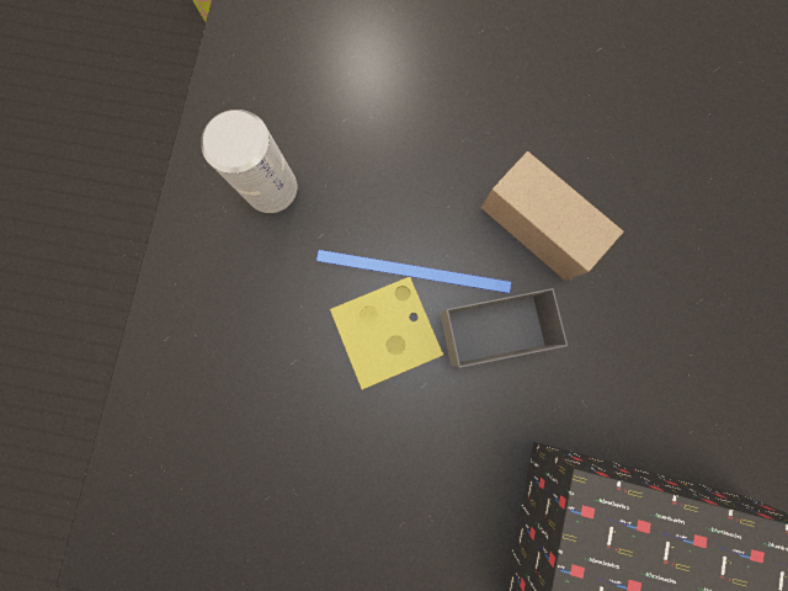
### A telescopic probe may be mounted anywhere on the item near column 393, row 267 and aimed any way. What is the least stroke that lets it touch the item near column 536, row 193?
0.047 meters

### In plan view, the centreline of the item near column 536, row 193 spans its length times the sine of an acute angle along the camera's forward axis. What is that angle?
43 degrees

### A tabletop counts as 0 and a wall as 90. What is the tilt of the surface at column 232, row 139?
0 degrees

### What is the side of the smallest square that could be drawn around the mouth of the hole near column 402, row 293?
0.019 meters

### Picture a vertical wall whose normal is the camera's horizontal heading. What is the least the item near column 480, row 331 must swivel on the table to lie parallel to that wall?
11 degrees

